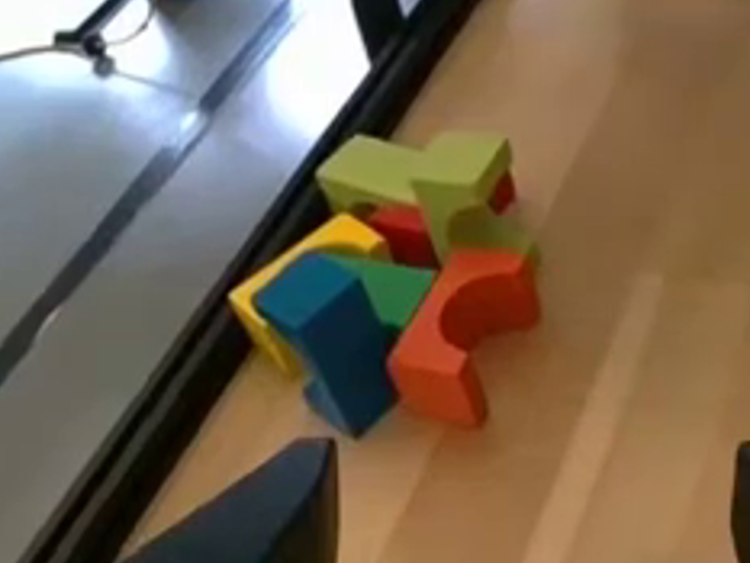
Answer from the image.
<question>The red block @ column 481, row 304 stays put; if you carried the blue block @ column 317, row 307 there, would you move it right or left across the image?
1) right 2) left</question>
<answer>1)</answer>
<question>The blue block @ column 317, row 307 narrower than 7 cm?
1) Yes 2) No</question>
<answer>1)</answer>
